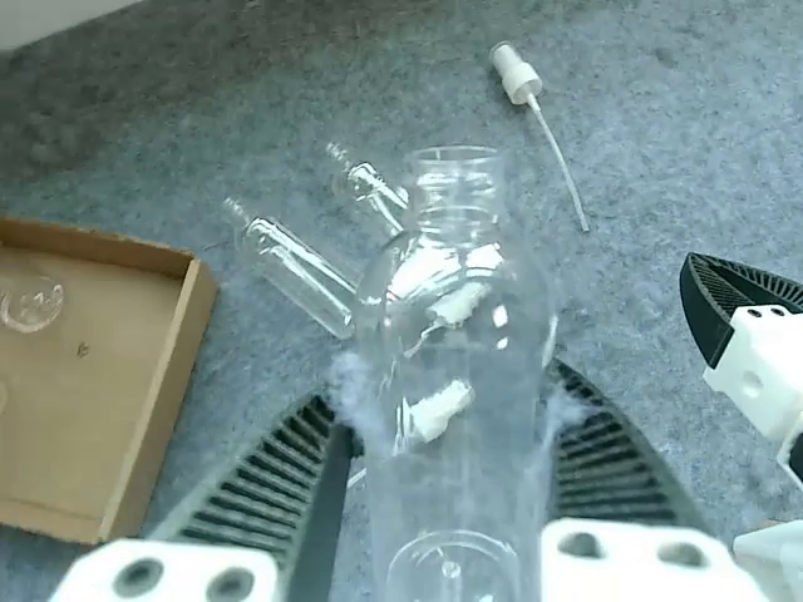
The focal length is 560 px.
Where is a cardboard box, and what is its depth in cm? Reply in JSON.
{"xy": [170, 364], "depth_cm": 31.2}
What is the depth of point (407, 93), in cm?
39.9
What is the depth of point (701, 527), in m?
0.080
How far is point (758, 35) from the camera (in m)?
0.410
